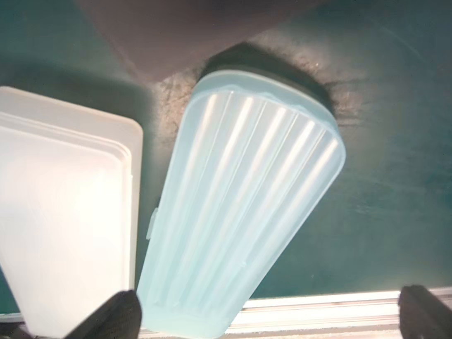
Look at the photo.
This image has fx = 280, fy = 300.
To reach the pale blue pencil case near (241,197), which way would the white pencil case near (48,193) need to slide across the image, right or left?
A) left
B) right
B)

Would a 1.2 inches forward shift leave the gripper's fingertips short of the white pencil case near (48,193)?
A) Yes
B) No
A)

